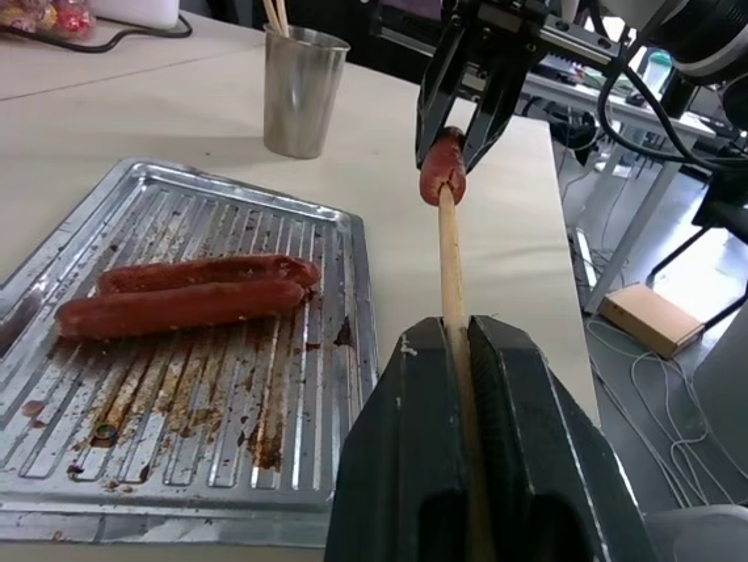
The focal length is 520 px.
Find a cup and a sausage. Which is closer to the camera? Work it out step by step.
Cup: at (305, 63), depth ≈ 37.0 cm
Sausage: at (109, 317), depth ≈ 18.8 cm
Compare the depths: 18.8 < 37.0
Closer: sausage
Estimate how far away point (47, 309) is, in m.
0.19
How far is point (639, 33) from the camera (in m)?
0.26
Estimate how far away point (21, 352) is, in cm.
17.4
